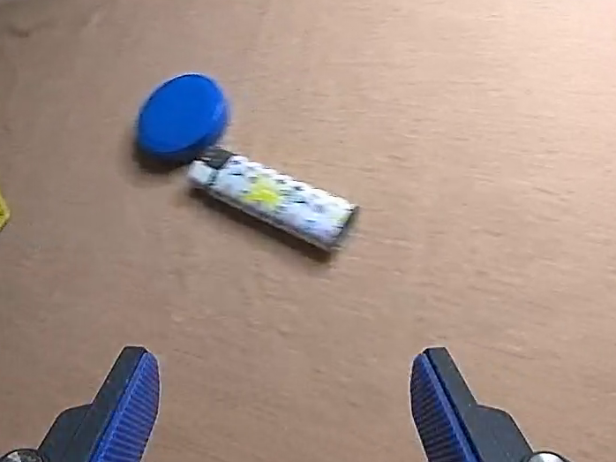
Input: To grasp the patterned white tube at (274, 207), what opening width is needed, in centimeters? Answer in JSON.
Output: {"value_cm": 2.3}
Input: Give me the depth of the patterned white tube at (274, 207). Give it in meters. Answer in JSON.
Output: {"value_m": 0.235}
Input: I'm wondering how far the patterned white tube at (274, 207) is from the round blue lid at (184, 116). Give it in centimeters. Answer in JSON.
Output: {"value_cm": 7.6}
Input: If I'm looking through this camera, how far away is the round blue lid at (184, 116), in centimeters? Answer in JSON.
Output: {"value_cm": 27.1}
